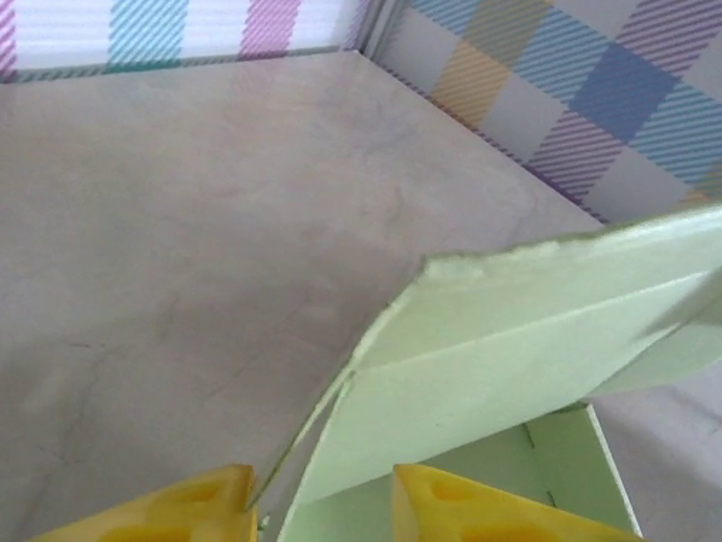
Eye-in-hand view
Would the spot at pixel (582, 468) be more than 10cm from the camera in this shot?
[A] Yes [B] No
A
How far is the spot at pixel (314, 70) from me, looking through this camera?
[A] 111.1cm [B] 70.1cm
B
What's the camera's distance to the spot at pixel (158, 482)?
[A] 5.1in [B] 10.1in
B
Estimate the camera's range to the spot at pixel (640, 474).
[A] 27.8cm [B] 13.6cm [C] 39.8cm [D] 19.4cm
C
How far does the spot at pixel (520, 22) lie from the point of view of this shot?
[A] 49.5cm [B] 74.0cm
B
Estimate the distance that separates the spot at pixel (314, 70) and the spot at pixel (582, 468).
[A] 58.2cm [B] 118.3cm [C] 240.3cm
A
